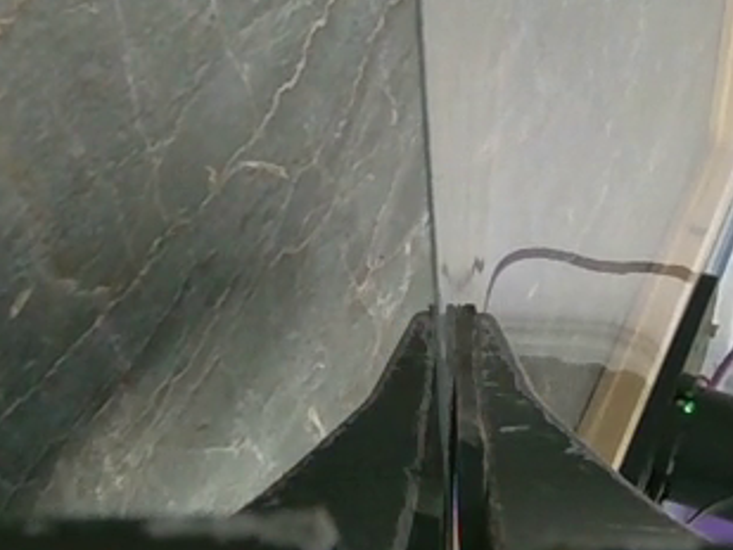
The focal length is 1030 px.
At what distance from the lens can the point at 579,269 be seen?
302 millimetres

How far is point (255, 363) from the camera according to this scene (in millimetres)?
144

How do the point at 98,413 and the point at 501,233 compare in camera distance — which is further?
the point at 501,233

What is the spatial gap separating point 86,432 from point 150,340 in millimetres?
12

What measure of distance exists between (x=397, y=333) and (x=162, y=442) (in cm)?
6.7

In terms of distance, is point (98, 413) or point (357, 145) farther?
point (357, 145)

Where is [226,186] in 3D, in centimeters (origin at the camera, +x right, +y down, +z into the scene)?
(-1.6, -1.1, 12.5)

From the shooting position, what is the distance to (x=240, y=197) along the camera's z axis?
129 millimetres

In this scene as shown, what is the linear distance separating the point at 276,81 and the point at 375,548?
0.073 meters

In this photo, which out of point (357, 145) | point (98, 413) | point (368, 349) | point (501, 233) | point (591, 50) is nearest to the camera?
point (98, 413)

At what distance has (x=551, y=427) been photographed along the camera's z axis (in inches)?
3.88

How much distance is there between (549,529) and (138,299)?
0.193ft

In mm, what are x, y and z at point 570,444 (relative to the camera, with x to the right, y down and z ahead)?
(19, 16, 95)

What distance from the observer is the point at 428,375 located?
0.382 feet

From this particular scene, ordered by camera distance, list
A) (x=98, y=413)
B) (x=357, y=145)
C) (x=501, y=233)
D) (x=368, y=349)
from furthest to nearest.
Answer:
(x=501, y=233) > (x=368, y=349) > (x=357, y=145) > (x=98, y=413)

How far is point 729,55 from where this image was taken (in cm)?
44.8

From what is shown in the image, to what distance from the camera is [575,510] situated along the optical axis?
0.260ft

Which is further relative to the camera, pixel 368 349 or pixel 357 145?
pixel 368 349

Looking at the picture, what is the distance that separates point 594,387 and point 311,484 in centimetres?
29.7

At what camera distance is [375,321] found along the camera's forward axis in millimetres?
178

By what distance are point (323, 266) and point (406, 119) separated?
0.096 ft

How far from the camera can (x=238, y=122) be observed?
0.124 metres

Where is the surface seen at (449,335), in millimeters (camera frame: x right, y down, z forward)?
(11, 8, 133)
